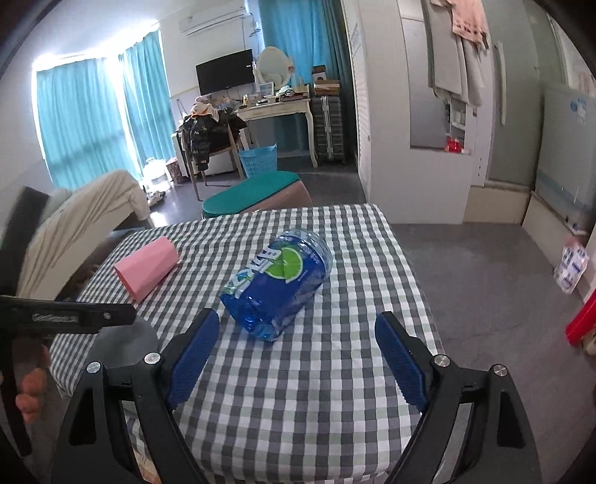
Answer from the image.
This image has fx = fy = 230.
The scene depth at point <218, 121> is one hundred fifty-two centimetres.
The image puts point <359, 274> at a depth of twenty-eight centimetres.
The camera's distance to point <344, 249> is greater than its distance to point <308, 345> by eleven centimetres.
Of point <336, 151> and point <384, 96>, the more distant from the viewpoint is point <336, 151>.
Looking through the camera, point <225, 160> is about two hundred forty-two centimetres away.
